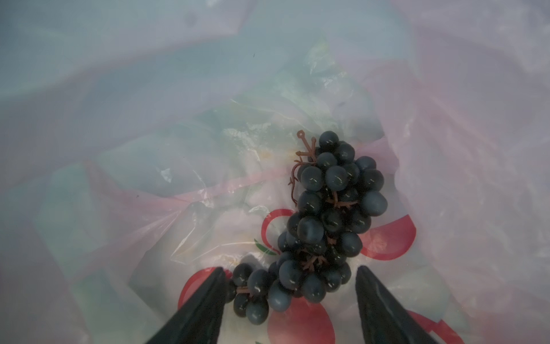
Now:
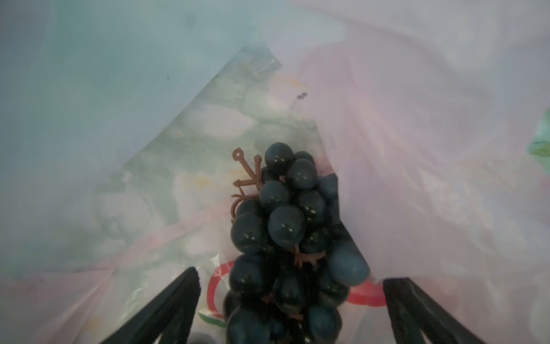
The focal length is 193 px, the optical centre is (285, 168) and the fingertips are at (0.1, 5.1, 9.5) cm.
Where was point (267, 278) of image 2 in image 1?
[319, 208]
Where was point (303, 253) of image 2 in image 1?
[341, 201]
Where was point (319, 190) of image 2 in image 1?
[356, 163]
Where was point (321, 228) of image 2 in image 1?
[353, 188]
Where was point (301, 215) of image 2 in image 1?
[346, 174]
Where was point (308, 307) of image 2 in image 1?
[342, 232]
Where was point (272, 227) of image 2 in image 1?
[328, 176]
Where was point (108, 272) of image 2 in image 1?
[185, 203]
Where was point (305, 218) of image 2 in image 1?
[348, 177]
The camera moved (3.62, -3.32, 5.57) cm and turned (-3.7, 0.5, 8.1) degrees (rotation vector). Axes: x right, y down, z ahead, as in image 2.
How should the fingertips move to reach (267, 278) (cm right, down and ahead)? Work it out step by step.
Same point in image 1: (319, 208)
Lens distortion: small
Corrected for the turn = (319, 208) rotated by (3.7, -0.5, -8.1) degrees = (321, 190)
Disparity in y = 190 - 278 = -88 px
Pixels from centre = 190 - 168 = 22 px
Depth = (focal length * move down - pixels from centre * move ahead) / disparity = (193 * (-3.32) - 22 * 5.57) / (-88) = (-640.76 - 122.54) / (-88) = -763.3 / (-88) = 8.7 cm
Right of the camera ~ -0.8 cm
Down from the camera ~ 4.7 cm
From the fingertips = (right, down, depth) - fingertips = (-0.8, 4.7, 8.7) - (0.1, 5.1, 9.5) = (-0.9, -0.4, -0.8) cm
Would the fingertips close on that exact spot? yes
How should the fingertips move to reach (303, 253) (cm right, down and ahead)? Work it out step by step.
Same point in image 1: (341, 201)
Lens distortion: small
Corrected for the turn = (341, 201) rotated by (3.7, -0.5, -8.1) degrees = (342, 180)
Disparity in y = 180 - 253 = -73 px
Pixels from centre = 180 - 168 = 12 px
Depth = (focal length * move down - pixels from centre * move ahead) / disparity = (193 * (-3.32) - 12 * 5.57) / (-73) = (-640.76 - 66.84) / (-73) = -707.6 / (-73) = 9.7 cm
Right of the camera ~ 0.9 cm
Down from the camera ~ 4.0 cm
From the fingertips = (right, down, depth) - fingertips = (0.9, 4.0, 9.7) - (0.1, 5.1, 9.5) = (0.8, -1.1, 0.2) cm
Would the fingertips close on that exact spot? maybe
